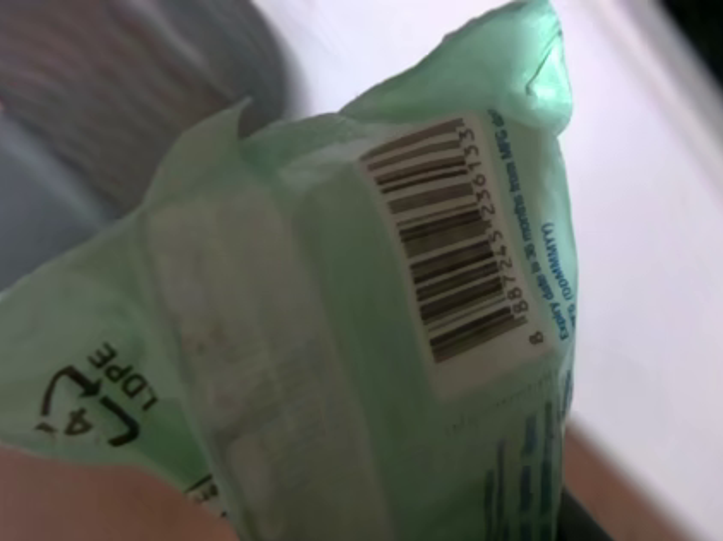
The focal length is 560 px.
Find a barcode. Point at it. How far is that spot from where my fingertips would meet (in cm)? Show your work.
Where the fingertips would meet: at (426, 505), depth ≈ 9.5 cm
Barcode: at (430, 173), depth ≈ 7.1 cm
Forward = object depth − fingertip depth = 7.1 − 9.5 = -2.4 cm
Right of the fingertips ≈ 0.1 cm
Down from the fingertips ≈ -5.1 cm
Distance = √(forward² + right² + down²) = √((-2.4)² + 0.1² + (-5.1)²) = 5.6 cm
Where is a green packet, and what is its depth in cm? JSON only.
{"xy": [316, 317], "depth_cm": 6.7}
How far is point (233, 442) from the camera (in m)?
0.065
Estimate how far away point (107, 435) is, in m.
0.072
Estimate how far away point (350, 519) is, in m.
0.067
